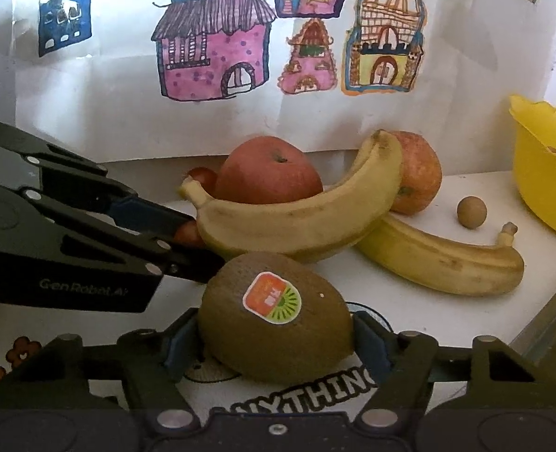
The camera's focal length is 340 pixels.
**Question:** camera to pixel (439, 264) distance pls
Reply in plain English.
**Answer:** Seen from the camera, pixel (439, 264) lies at a depth of 18.8 centimetres.

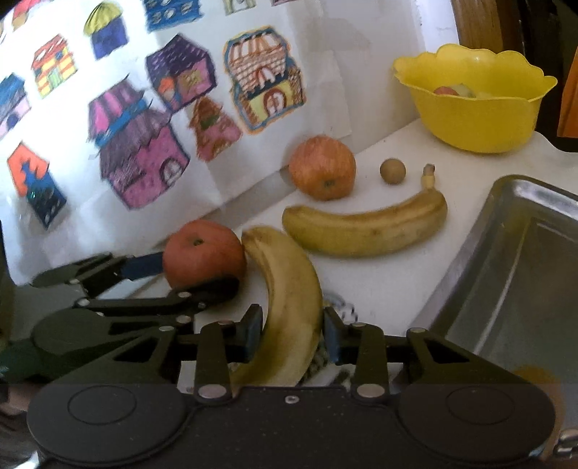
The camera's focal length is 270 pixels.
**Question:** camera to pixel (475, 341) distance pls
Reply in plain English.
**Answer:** Seen from the camera, pixel (475, 341) lies at a depth of 13.1 centimetres.

